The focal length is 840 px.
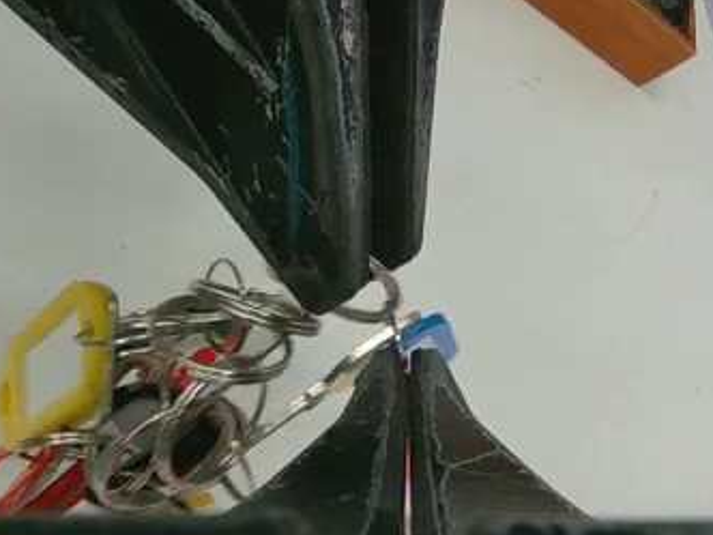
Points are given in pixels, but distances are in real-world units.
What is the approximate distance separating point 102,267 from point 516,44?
0.997 feet

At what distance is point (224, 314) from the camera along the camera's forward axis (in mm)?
159

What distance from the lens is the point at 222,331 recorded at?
0.527ft

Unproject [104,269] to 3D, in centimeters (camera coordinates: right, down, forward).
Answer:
(-9.1, 0.1, 31.3)

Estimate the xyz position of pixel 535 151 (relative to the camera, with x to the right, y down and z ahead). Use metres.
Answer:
(0.105, -0.068, 0.484)

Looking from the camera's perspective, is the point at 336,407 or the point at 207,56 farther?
the point at 336,407

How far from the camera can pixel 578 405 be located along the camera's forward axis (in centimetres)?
43.4

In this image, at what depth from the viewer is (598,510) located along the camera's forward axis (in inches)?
16.39

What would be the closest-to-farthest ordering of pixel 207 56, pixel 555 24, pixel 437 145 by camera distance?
pixel 207 56 < pixel 437 145 < pixel 555 24

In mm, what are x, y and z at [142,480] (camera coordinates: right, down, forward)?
(-39, 39, 155)

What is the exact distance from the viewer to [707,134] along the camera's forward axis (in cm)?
61.1

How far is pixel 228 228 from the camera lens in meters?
0.35

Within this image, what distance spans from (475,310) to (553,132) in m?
0.15

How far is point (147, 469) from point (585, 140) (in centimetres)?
42.0

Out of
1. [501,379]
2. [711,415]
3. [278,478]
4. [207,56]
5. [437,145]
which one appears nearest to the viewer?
[278,478]

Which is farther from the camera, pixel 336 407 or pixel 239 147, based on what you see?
pixel 336 407

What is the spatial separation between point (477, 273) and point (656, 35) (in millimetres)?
230

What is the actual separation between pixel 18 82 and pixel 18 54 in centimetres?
1.2

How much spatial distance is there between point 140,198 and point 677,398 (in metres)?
0.33

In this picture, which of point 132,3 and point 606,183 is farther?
point 606,183

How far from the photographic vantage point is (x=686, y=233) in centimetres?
54.9

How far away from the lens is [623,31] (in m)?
0.53

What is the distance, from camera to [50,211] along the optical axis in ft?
1.01
